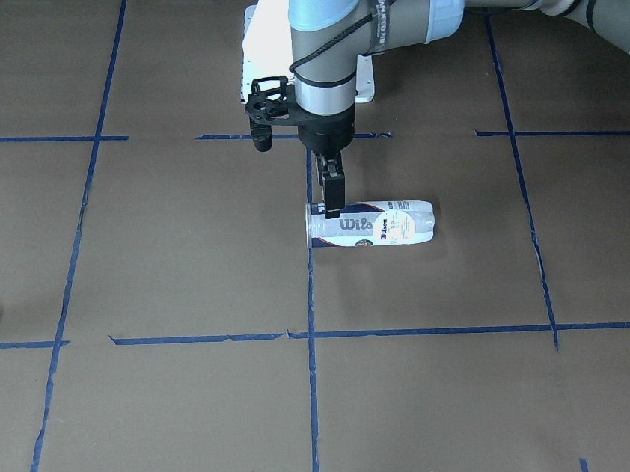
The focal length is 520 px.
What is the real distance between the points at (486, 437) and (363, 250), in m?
0.360
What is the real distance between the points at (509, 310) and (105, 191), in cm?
73.7
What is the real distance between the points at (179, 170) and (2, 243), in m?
0.319
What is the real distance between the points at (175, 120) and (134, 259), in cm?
30.1
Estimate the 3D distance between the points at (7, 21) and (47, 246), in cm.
55.1
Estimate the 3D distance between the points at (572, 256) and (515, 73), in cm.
42.1
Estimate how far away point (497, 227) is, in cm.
92.7
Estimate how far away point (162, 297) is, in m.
0.850
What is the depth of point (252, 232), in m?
0.906
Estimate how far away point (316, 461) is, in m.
0.755
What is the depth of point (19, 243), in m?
0.878
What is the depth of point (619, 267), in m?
0.913
